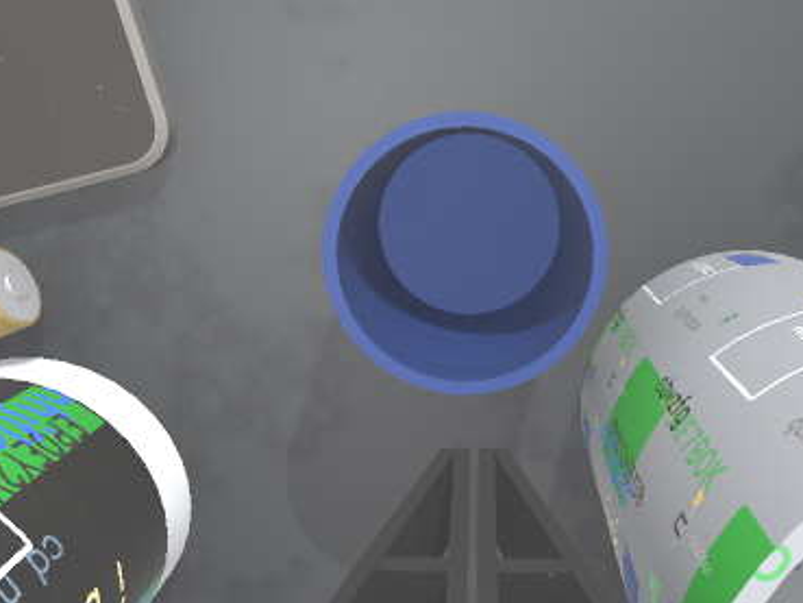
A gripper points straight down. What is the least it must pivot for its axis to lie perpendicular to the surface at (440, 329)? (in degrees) 87
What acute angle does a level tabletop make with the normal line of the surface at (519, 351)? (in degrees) 1
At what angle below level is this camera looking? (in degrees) 76
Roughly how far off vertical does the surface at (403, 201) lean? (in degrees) 90
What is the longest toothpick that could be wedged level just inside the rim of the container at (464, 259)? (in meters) 0.043
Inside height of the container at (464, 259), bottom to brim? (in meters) 0.044
